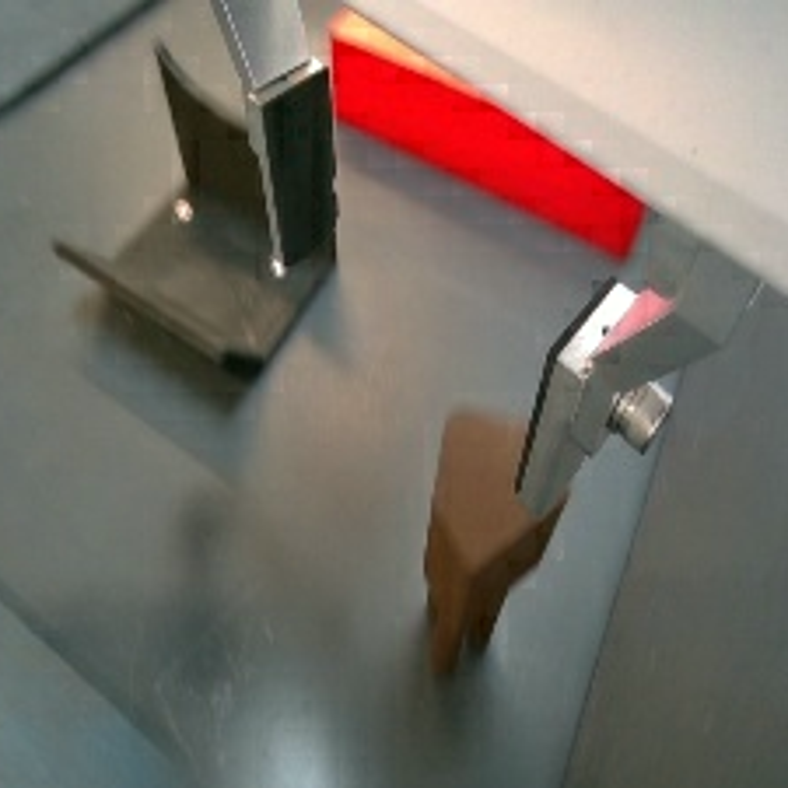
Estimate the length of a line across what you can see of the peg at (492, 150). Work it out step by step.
True size ≈ 22.5 cm
Endpoints: (333, 59), (634, 231)
Size in pixels = √((634 − 333)² + (231 − 59)²) = 347 px
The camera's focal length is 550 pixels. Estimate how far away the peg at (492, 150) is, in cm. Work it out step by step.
Depth = focal length × true size ÷ size in pixels = 550 × 22.5 ÷ 347 = 35.7 cm
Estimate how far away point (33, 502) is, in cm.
27.4
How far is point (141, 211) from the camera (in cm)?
37.0
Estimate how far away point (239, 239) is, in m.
0.348
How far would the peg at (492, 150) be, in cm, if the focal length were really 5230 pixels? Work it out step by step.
Depth = focal length × true size ÷ size in pixels = 5230 × 22.5 ÷ 347 = 339.1 cm
